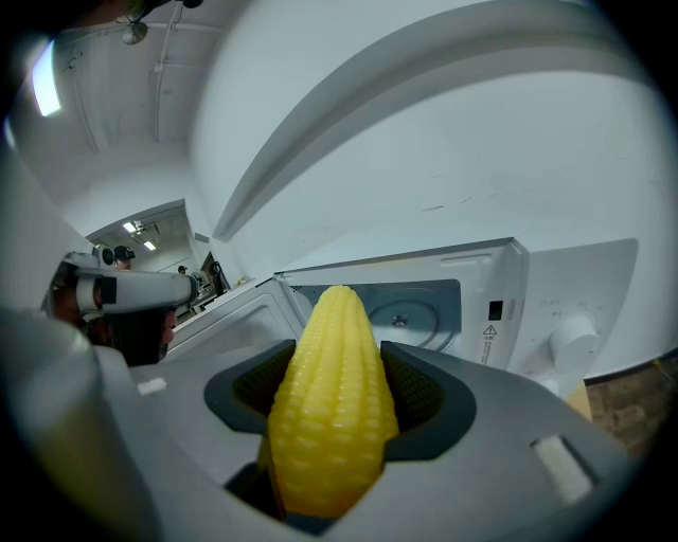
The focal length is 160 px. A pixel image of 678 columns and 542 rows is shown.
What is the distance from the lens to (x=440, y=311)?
0.318 meters

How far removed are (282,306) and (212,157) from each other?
1651 mm

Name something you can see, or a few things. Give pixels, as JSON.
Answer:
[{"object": "glossy yellow corn cob", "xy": [328, 423]}]

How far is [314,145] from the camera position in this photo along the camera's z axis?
633 millimetres

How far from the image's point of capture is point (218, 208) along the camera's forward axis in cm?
127.9

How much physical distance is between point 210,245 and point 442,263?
2804mm

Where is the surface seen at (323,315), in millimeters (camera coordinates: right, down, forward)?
(-10, 31, 99)

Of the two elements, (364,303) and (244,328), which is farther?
(364,303)

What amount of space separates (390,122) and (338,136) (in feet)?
0.738

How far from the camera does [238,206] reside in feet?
4.335

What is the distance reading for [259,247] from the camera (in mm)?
1369

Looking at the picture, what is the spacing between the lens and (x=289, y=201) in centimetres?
88.3

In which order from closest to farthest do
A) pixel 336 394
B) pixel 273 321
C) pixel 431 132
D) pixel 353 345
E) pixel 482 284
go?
pixel 336 394
pixel 353 345
pixel 482 284
pixel 273 321
pixel 431 132

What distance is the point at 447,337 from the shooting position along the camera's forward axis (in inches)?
10.09

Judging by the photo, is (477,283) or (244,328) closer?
(477,283)

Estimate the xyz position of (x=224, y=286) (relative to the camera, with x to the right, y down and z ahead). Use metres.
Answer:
(-1.736, 0.282, 2.095)

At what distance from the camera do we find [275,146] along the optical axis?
64.9 centimetres
